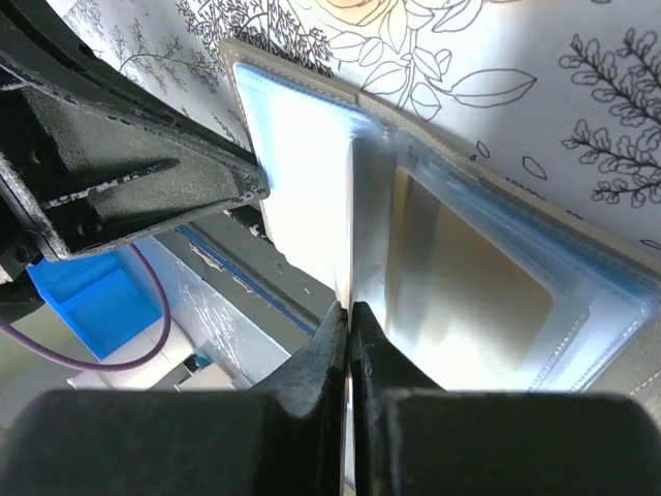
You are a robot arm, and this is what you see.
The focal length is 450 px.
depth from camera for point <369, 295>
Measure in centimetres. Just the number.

16.1

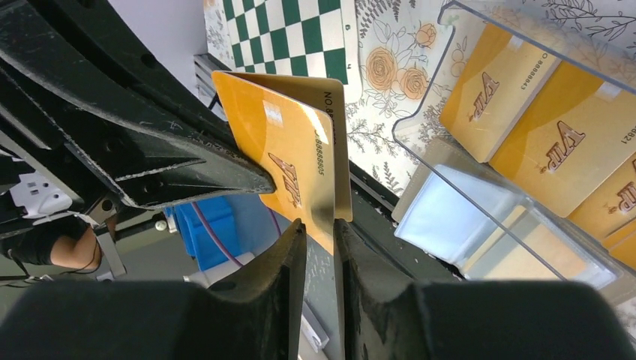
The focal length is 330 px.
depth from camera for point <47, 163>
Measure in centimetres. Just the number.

14.9

